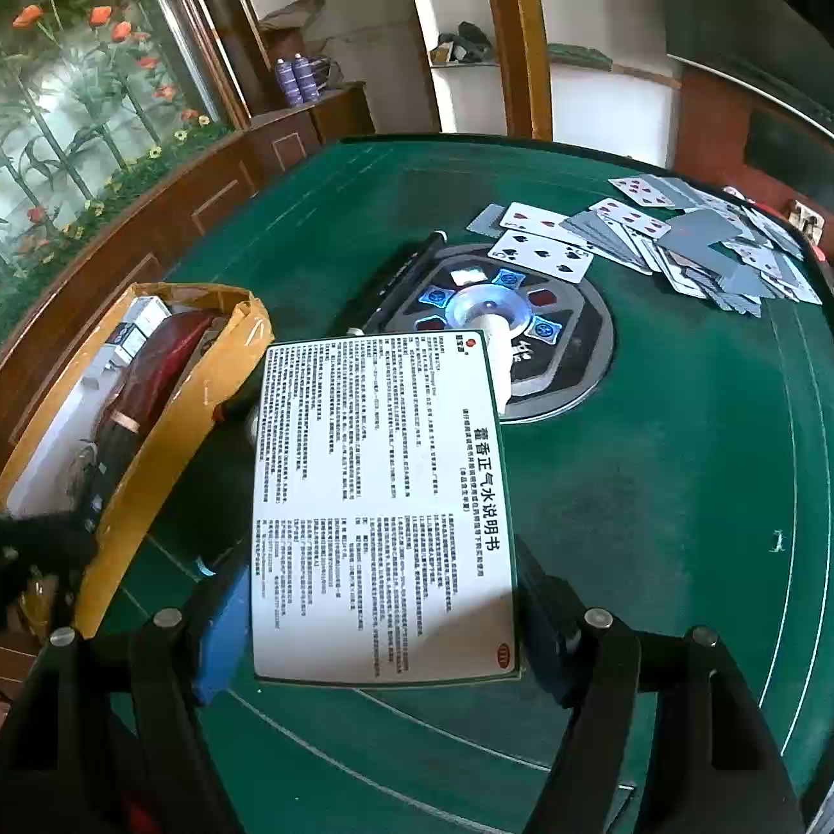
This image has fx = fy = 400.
Give your best guess for how wide the white leaflet box is. Use millimetres. Answer in a sentence.
Answer:
A gripper closing on the white leaflet box needs an opening of about 68mm.
Which of the green table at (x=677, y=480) and the white leaflet box is at the front, depth-wise? Answer in a sentence.
Answer:
Comparing how far the green table and the white leaflet box are from the camera, the nearer is the white leaflet box.
How far is the green table to the white leaflet box at (x=382, y=514) in millimetres? Answer in a sentence.
Answer:
The Euclidean distance from the green table to the white leaflet box measures 201mm.
